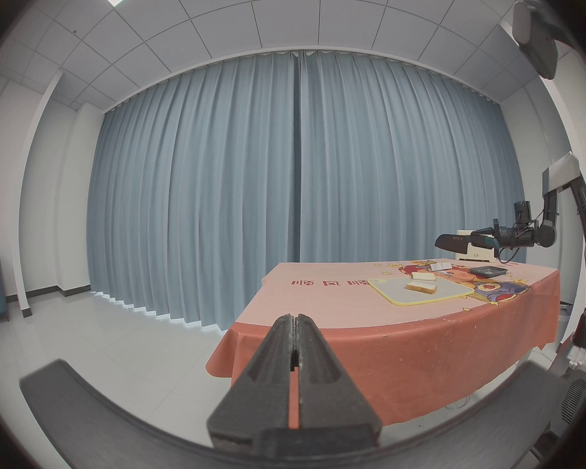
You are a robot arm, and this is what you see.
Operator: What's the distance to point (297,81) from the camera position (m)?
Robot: 1.27 metres
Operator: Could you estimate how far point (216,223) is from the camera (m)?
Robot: 1.31 metres
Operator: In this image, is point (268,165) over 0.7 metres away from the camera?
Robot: Yes
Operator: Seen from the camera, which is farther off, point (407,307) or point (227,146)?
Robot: Point (227,146)
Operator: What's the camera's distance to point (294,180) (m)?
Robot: 1.28 metres
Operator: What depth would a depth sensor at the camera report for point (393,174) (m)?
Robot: 1.24 metres
